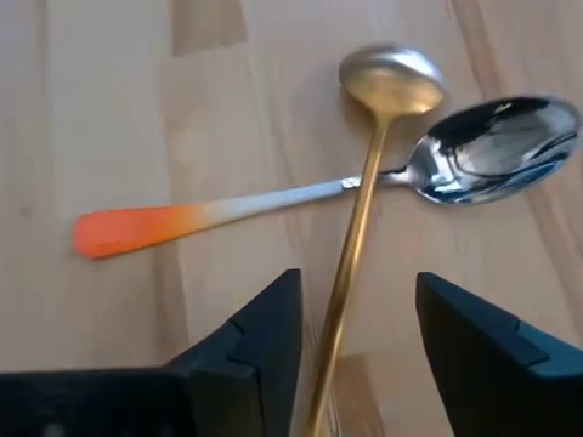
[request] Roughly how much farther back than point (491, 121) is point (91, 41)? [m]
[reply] approx. 0.050 m
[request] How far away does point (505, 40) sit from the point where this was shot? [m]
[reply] approx. 0.144 m
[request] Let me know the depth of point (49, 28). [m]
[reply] approx. 0.177 m
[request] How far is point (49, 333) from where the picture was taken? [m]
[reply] approx. 0.145 m
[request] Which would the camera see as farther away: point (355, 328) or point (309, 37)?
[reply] point (309, 37)
